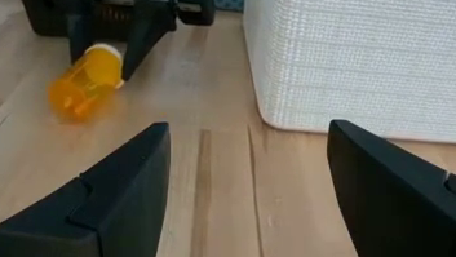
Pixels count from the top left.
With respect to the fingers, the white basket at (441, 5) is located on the right.
